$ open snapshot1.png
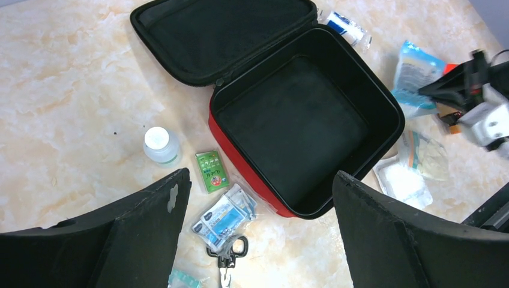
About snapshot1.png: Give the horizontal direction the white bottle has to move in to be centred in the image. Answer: Right
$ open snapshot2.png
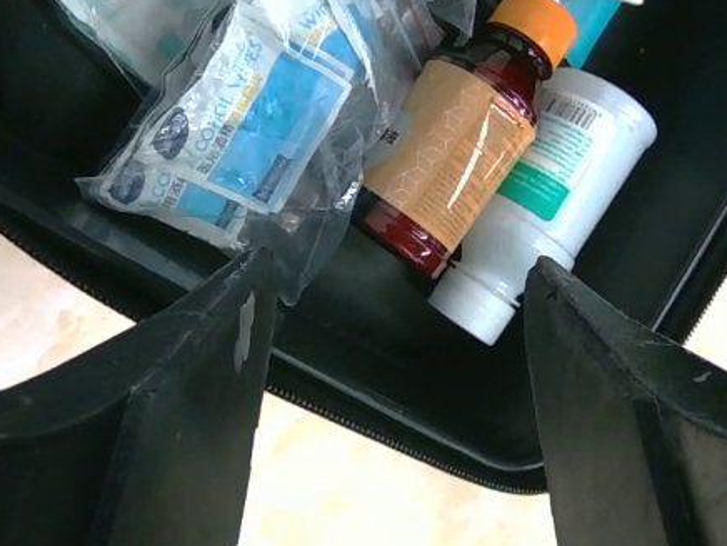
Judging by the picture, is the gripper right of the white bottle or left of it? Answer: Left
